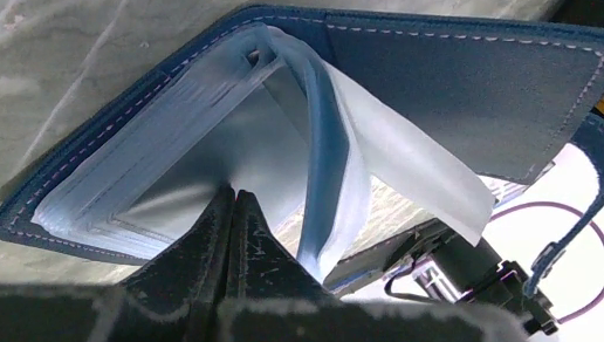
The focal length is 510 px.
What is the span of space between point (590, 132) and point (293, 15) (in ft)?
0.264

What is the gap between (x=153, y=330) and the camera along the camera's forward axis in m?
0.041

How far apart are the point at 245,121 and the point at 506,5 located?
0.138 m

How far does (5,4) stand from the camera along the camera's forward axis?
80 millimetres

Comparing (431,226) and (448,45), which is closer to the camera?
(448,45)

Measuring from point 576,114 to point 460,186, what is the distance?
0.100ft

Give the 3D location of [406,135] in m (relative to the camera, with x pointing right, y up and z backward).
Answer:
(0.024, 0.008, -0.118)

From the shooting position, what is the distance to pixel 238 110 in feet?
0.405

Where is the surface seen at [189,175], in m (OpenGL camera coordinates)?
(-0.030, -0.001, -0.132)

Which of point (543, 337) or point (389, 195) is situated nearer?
point (389, 195)

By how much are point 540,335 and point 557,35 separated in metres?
0.507

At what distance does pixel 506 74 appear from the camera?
0.109 metres

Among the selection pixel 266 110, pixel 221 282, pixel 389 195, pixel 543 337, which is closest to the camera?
pixel 221 282

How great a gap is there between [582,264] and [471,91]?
2.624 ft

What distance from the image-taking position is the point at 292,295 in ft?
0.250

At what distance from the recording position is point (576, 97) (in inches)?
4.39

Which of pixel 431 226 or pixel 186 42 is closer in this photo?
pixel 186 42

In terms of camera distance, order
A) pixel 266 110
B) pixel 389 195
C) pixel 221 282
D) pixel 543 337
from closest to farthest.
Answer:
pixel 221 282
pixel 266 110
pixel 389 195
pixel 543 337

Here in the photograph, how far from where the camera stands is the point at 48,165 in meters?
0.117

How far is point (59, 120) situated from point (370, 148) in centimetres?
7.1

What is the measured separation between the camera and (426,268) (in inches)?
24.06

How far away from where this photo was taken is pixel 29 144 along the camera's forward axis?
11.0 cm

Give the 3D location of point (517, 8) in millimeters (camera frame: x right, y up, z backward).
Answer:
(91, 69, -219)
